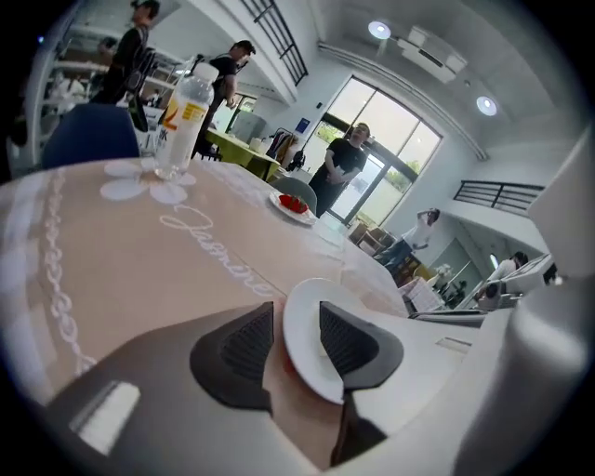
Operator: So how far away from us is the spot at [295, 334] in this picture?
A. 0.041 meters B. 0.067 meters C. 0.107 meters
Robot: C.
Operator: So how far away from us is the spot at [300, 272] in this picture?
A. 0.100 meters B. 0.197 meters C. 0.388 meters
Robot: B.
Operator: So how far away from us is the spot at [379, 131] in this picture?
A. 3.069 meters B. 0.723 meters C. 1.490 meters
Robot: A.
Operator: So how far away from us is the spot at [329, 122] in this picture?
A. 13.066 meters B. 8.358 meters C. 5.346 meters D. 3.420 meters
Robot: D.
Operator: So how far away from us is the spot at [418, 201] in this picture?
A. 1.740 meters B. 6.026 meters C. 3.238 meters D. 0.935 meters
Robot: C.
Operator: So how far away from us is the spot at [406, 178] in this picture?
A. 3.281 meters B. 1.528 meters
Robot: A.
